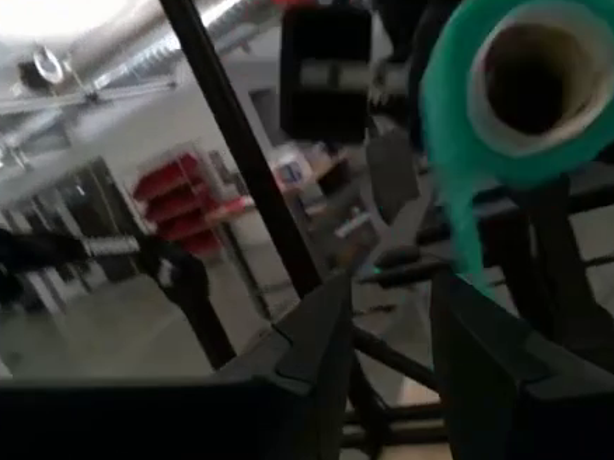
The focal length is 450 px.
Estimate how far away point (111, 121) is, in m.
5.113
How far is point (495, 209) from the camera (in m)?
0.984
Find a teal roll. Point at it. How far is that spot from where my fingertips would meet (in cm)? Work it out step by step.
Where the fingertips would meet: pixel (385, 291), depth ≈ 10.9 cm
Teal roll: pixel (470, 161), depth ≈ 11.0 cm
Ahead = object depth − fingertip depth = 11.0 − 10.9 = 0.1 cm
Right of the fingertips ≈ 2.1 cm
Down from the fingertips ≈ -3.1 cm
Total distance = √(ahead² + right² + down²) = √(0.1² + 2.1² + (-3.1)²) = 3.7 cm
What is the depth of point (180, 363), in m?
3.368
